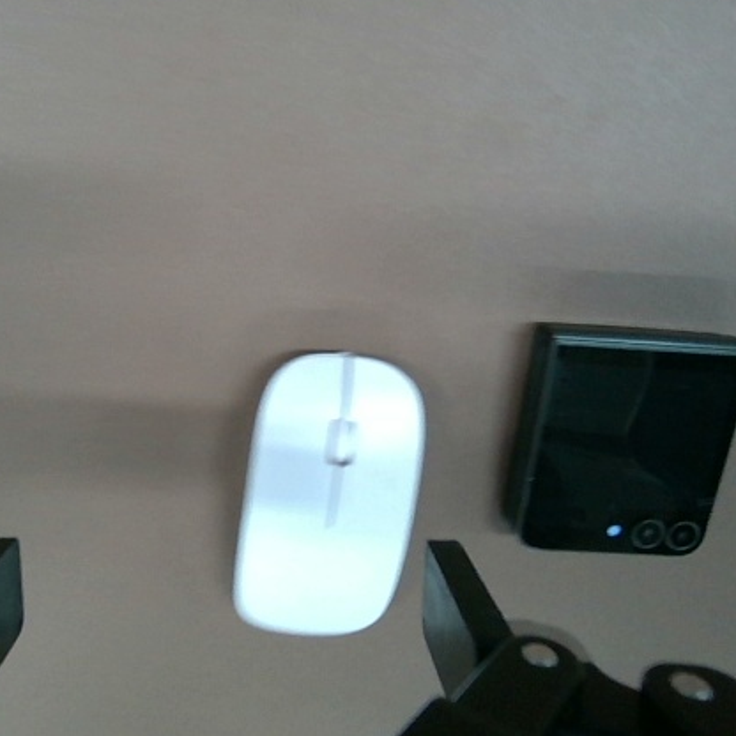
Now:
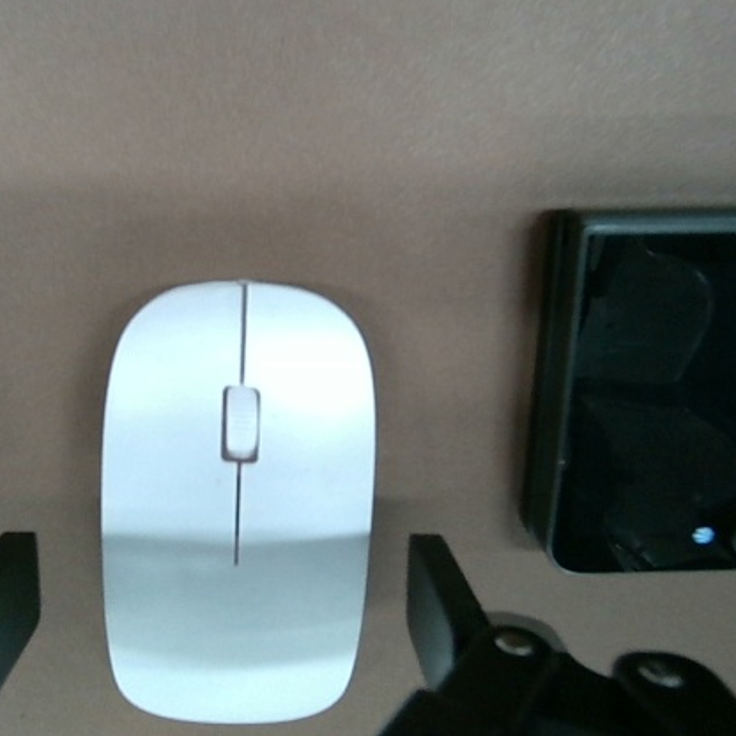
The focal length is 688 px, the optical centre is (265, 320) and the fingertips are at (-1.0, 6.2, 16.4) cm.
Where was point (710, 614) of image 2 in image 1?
[616, 582]
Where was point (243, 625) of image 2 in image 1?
[325, 567]
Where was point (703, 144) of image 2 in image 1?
[632, 290]
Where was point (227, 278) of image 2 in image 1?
[336, 350]
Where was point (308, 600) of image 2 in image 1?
[367, 554]
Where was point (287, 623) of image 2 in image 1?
[352, 568]
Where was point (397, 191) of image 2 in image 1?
[442, 305]
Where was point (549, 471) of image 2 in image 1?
[521, 484]
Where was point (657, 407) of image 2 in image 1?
[591, 450]
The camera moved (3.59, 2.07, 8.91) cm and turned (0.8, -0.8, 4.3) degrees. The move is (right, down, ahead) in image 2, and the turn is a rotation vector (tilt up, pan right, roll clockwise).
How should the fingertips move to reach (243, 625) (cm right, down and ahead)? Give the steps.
In image 1: (325, 567)
Lens distortion: small
With the camera's turn undone = (325, 567) rotated by (-0.8, 0.8, -4.3) degrees = (354, 573)
Shift in x = 354 - 243 = 111 px
Pixels from centre = 354 - 265 = 89 px
Depth = (focal length × move right - pixels from centre × move ahead) / shift = (688 × 3.59 - 89 × 8.91) / 111 = (2469.92 - 792.99) / 111 = 1676.93 / 111 = 15.1 cm
Right of the camera = (x - centre x) × depth / focal length = (243 - 265) × 15.1 / 688 = -0.5 cm
Down from the camera = (y - centre y) × depth / focal length = (625 - 320) × 15.1 / 688 = 6.7 cm
From the fingertips = (right, down, depth) - fingertips = (-0.5, 6.7, 15.1) - (-1.0, 6.2, 16.4) = (0.5, 0.5, -1.3) cm
Between the fingers? yes
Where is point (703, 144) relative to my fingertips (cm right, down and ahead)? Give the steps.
In image 1: (632, 290)
Lens distortion: small
With the camera's turn undone = (632, 290) rotated by (-0.8, 0.8, -4.3) degrees = (641, 271)
Shift in y = 271 - 144 = 127 px
Pixels from centre = 271 - 320 = -49 px
Depth = (focal length × move down - pixels from centre × move ahead) / shift = (688 × 2.07 - (-49) × 8.91) / 127 = (1424.16 - (-436.59)) / 127 = 1860.75 / 127 = 14.7 cm
Right of the camera = (x - centre x) × depth / focal length = (703 - 265) × 14.7 / 688 = 9.4 cm
Down from the camera = (y - centre y) × depth / focal length = (144 - 320) × 14.7 / 688 = -3.8 cm
From the fingertips = (right, down, depth) - fingertips = (9.4, -3.8, 14.7) - (-1.0, 6.2, 16.4) = (10.4, -10.0, -1.7) cm
Between the fingers? no
